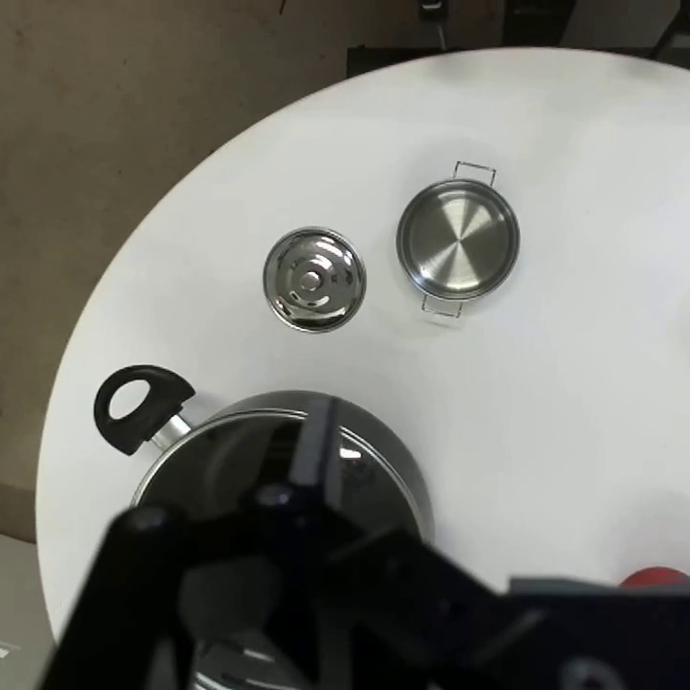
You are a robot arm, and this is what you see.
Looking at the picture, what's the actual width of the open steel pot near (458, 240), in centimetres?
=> It's about 10.4 centimetres across.
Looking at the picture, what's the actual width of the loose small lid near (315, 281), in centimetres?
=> It's about 9.2 centimetres across.
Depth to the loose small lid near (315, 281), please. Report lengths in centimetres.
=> 63.9 centimetres from the camera.
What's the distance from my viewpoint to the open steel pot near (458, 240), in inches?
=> I'd say 23.7 inches.
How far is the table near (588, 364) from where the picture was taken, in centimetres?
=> Close to 62.3 centimetres.
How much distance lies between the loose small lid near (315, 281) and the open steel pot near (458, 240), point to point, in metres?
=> The distance is about 0.136 metres.
